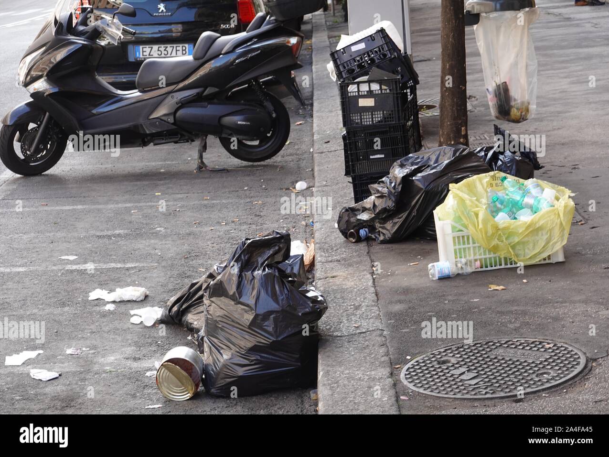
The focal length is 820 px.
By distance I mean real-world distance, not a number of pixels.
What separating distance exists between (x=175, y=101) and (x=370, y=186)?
2.95m

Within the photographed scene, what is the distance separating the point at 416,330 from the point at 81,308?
2.13 metres

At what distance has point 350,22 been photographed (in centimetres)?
916

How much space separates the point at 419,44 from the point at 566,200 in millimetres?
11808

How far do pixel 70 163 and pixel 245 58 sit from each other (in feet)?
8.42

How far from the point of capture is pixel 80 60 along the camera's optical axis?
8.04m

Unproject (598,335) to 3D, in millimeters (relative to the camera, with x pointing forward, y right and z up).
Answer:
(3802, 1356, -493)

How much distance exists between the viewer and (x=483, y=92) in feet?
33.6

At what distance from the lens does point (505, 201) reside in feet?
16.1

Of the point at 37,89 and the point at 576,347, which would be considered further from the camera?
the point at 37,89

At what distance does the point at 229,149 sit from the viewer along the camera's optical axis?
814cm

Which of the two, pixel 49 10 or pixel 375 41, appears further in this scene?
pixel 49 10

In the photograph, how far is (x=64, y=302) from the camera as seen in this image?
5132mm

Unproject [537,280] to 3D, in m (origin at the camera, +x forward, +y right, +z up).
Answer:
(4.56, 1.29, -0.29)

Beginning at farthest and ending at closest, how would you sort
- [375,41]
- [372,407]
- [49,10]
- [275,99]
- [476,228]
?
[49,10] > [275,99] > [375,41] > [476,228] > [372,407]

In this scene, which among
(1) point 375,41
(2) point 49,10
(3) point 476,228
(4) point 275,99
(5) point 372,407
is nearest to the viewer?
(5) point 372,407

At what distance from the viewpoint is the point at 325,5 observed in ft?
34.9

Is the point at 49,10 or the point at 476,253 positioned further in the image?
the point at 49,10

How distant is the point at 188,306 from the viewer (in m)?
4.69

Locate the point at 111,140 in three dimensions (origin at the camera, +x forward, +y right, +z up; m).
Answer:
(8.16, -1.91, 0.87)

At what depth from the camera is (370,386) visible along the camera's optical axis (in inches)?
141

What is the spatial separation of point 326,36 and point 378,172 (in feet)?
39.4

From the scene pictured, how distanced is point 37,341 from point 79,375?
1.87 ft
